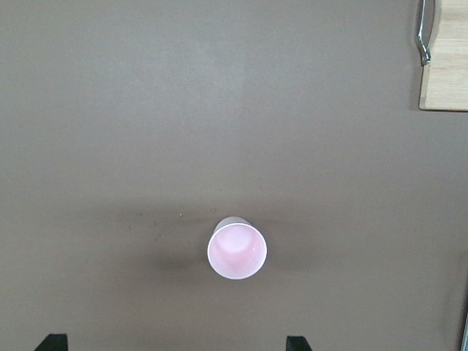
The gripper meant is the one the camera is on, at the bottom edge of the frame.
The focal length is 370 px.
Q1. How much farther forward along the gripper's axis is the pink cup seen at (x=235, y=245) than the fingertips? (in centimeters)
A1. Roughly 39.3 centimeters ahead of the tips.

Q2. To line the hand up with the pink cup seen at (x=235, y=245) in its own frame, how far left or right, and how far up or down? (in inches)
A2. Move 2.4 inches to the right and 1.4 inches down.

